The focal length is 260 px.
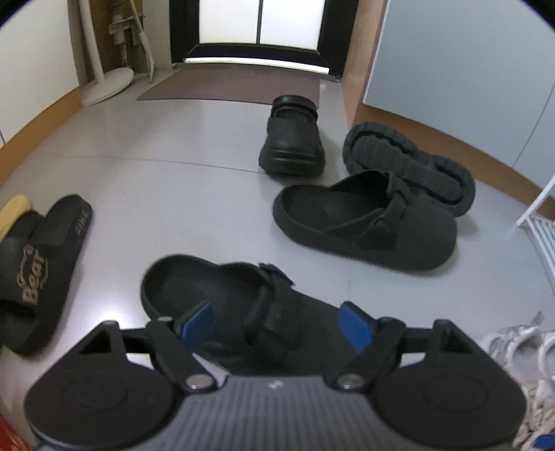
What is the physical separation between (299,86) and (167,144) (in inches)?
21.18

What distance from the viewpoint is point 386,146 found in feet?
1.304

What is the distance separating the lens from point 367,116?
20.59 inches

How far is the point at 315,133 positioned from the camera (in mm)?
425

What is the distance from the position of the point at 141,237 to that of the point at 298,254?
0.750ft

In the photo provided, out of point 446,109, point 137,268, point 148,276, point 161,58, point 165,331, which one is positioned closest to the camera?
point 165,331

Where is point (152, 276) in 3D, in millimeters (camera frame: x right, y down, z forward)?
(-139, 37, 265)

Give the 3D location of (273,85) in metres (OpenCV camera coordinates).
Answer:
(-0.008, -0.539, 0.755)

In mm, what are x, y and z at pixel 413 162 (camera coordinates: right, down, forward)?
(237, -141, 383)

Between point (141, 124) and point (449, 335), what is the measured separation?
715mm

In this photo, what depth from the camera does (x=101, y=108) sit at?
2.072ft

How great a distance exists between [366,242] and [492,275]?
0.305 metres

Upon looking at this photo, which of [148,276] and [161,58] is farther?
[161,58]

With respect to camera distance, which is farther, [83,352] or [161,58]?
[161,58]

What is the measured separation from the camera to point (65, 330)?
0.239m

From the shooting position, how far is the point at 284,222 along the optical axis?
34.1 cm

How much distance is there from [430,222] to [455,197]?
0.107 m

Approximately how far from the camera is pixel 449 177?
1.183 ft

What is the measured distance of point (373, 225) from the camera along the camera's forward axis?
11.64 inches

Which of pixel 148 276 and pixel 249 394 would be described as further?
pixel 148 276

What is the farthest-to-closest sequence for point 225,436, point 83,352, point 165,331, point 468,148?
1. point 468,148
2. point 165,331
3. point 83,352
4. point 225,436

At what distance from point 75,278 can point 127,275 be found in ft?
0.303

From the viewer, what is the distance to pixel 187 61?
877 millimetres
